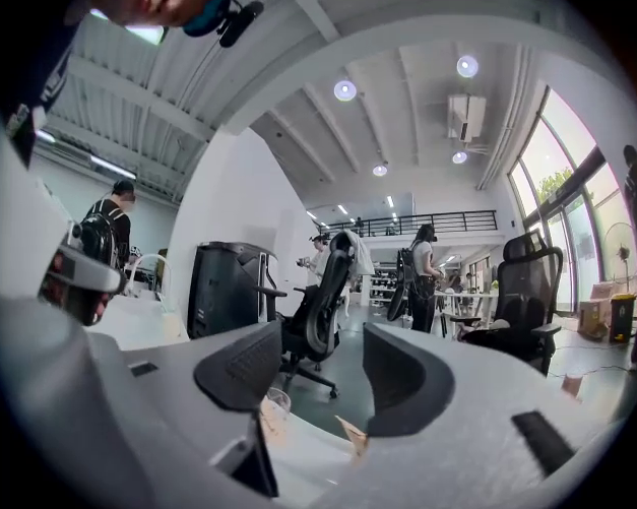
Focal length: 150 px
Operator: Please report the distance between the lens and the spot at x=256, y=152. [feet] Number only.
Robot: 8.7
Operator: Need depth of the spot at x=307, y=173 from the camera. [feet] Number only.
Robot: 21.2
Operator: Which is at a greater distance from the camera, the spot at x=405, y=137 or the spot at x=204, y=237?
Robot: spot at x=405, y=137
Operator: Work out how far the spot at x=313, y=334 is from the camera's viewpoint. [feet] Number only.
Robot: 2.7
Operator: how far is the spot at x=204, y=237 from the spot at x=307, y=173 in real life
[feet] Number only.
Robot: 20.8
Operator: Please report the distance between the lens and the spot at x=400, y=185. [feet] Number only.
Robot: 17.5
